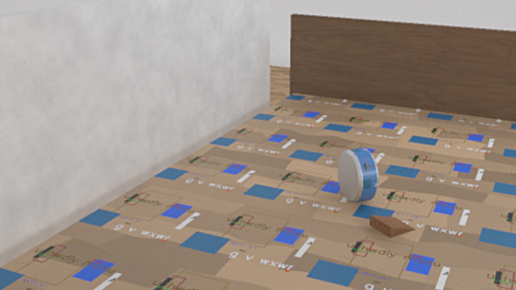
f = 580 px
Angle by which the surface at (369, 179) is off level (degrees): 76
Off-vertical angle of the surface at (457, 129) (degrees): 90
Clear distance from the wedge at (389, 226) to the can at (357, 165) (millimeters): 46
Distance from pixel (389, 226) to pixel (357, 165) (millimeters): 115
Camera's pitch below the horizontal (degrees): 20
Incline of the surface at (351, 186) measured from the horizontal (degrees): 90
